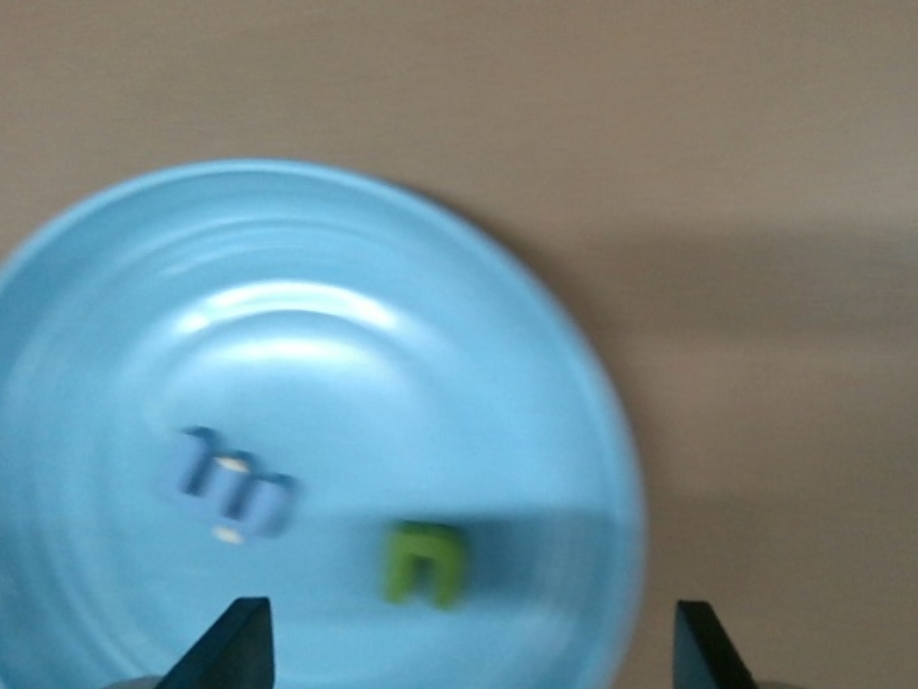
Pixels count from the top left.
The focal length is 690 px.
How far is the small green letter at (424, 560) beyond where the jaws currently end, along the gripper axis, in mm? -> The small green letter at (424, 560) is 42 mm ahead.
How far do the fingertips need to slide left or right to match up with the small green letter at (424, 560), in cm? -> From here, 1.7 cm to the left.
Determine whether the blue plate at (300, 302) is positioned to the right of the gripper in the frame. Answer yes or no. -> no
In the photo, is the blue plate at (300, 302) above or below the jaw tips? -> The blue plate at (300, 302) appears above the jaw tips in the photo.
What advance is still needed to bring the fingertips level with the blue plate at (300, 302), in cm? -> 4.1 cm or so.
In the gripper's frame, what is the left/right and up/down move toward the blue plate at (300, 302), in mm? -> To line the gripper up with the blue plate at (300, 302) in its own frame, it should move 52 mm to the left and 81 mm up.
